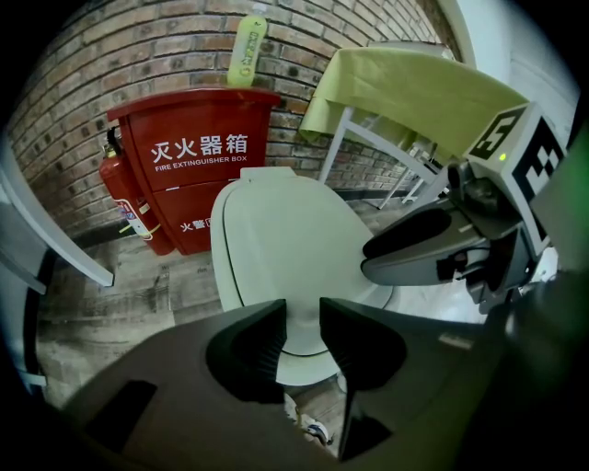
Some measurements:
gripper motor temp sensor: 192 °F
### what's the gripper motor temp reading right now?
192 °F

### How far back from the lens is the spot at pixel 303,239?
14.4 cm

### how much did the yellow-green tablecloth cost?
Can't tell from the photo.

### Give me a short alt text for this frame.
Wrist-camera view of robot grippers over a pale green lidded object, with a red box and a brick wall behind.

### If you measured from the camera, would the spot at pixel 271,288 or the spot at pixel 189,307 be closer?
The spot at pixel 271,288

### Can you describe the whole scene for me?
A fisheye view looks past dark gripper fingers at a pale green lidded object on a wood-look floor. Behind it are a red box with white Chinese and English lettering, a red extinguisher beside it and a yellow-green bottle on top, all against a brick wall. To the right there's a table with a yellow-green cloth and another gripper carrying a black and white marker cube.

